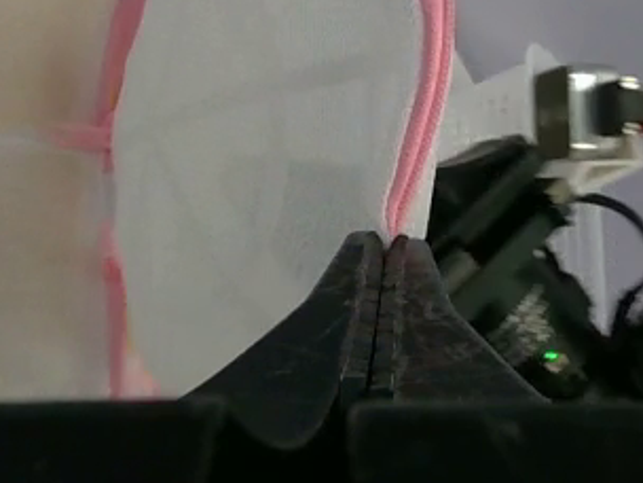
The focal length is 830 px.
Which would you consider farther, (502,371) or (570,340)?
(570,340)

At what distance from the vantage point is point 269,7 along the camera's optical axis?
16.3 centimetres

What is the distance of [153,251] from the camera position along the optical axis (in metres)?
0.19

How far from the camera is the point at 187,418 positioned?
0.04 metres

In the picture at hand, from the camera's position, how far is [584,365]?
0.32 m

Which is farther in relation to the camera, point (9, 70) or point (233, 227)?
point (9, 70)

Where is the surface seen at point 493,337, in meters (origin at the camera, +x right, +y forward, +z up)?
(0.065, 0.310, -0.036)

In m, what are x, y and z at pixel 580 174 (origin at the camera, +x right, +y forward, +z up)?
(0.107, 0.332, 0.027)

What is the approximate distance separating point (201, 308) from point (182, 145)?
3.5 cm

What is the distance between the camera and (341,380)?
8.5cm

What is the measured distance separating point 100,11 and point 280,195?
0.24m

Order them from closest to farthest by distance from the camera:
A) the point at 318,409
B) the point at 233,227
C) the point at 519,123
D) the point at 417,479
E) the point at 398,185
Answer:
the point at 417,479 < the point at 318,409 < the point at 398,185 < the point at 233,227 < the point at 519,123

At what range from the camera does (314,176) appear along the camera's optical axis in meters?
0.16

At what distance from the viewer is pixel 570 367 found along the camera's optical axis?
1.034 feet

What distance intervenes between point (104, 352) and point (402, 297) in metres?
0.28

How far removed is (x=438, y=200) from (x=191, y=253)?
143mm

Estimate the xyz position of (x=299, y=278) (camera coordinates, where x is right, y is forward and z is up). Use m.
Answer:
(-0.004, 0.160, -0.007)

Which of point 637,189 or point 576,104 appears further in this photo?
point 637,189

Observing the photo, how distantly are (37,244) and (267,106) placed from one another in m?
0.21

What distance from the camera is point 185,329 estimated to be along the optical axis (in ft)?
0.61

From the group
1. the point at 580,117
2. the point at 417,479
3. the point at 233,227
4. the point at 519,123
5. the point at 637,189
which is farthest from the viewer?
the point at 637,189

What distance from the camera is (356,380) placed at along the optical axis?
85mm

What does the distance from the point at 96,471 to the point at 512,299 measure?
0.29m
